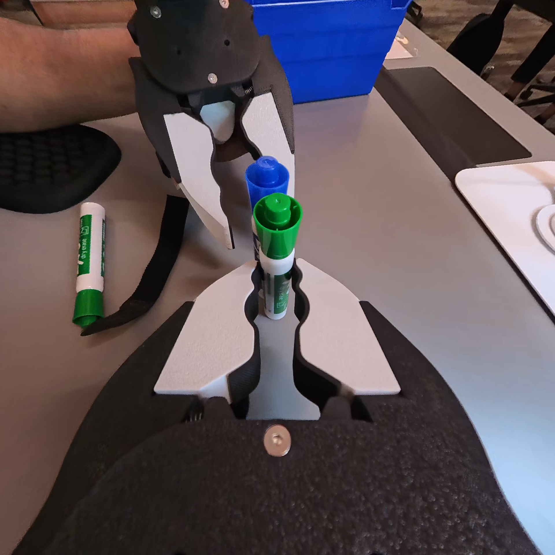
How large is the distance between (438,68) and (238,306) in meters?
0.585

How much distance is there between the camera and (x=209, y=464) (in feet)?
0.151

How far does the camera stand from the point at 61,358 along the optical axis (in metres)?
0.169

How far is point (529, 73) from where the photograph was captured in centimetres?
151.1

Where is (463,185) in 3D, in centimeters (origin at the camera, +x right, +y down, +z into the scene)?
(21.2, -10.5, 26.4)

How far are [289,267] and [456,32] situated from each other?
4093 mm

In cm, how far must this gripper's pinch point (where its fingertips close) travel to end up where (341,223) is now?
12.3

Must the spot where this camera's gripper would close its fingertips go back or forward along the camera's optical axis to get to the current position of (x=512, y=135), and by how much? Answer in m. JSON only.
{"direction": "forward", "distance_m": 0.177}

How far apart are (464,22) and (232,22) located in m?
4.364

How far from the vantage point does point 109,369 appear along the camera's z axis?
0.547ft

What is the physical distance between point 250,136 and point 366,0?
0.255m

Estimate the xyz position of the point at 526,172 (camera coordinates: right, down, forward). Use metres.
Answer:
(0.297, -0.125, 0.278)

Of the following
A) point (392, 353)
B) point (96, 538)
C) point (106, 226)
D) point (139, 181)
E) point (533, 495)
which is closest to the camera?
point (96, 538)

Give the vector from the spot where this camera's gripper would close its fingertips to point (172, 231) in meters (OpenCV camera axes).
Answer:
(-0.100, -0.036, 0.078)

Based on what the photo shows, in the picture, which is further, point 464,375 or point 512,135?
point 512,135

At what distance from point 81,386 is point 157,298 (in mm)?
75

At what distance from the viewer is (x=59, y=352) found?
17.1cm

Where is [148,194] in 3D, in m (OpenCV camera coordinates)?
(-0.137, -0.088, 0.249)

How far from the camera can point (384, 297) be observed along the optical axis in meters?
0.201

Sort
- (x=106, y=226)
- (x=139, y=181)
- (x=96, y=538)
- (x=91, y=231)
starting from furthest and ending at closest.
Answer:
(x=139, y=181)
(x=106, y=226)
(x=91, y=231)
(x=96, y=538)

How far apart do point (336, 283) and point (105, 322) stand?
0.498 feet

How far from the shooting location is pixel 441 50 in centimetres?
45.2

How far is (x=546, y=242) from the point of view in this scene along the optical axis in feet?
0.739

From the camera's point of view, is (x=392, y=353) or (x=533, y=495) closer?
(x=392, y=353)

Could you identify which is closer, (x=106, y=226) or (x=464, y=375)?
(x=464, y=375)

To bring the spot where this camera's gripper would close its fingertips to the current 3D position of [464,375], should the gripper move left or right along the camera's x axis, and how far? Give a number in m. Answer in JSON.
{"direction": "right", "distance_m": 0.139}

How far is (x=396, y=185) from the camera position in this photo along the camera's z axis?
267 millimetres
